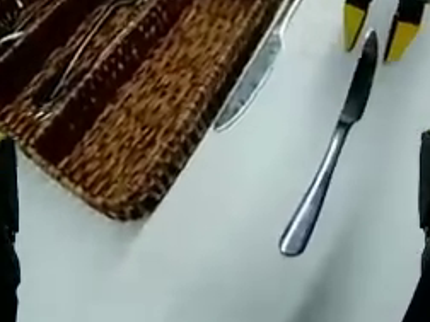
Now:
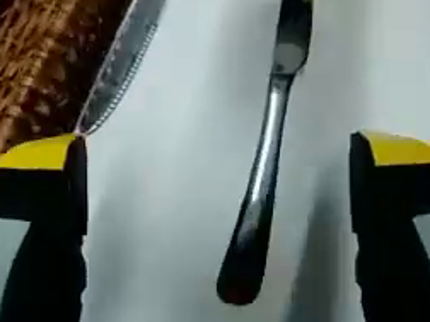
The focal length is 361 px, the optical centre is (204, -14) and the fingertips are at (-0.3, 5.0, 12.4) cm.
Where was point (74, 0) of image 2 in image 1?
[226, 43]
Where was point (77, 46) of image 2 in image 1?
[226, 74]
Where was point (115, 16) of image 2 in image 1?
[244, 56]
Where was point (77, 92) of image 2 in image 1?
[217, 103]
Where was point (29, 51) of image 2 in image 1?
[182, 70]
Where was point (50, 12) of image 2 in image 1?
[197, 45]
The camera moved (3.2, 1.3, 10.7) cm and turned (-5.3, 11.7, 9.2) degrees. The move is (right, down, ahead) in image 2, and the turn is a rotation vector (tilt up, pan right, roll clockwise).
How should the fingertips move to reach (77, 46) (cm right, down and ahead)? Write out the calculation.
Match in image 1: (226, 74)
Lens distortion: too large to triangulate
Depth ≈ 16.9 cm
Right of the camera ≈ -6.3 cm
Down from the camera ≈ 3.0 cm
Offset = (right, down, depth) − fingertips = (-6.3, 3.0, 16.9) − (-0.3, 5.0, 12.4) = (-6.0, -2.0, 4.5) cm
Would the fingertips close on that exact spot? no
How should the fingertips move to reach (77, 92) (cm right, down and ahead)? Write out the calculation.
Match in image 1: (217, 103)
Lens distortion: too large to triangulate
Depth ≈ 17.3 cm
Right of the camera ≈ -6.6 cm
Down from the camera ≈ 5.5 cm
Offset = (right, down, depth) − fingertips = (-6.6, 5.5, 17.3) − (-0.3, 5.0, 12.4) = (-6.3, 0.5, 4.9) cm
Would the fingertips close on that exact spot? no
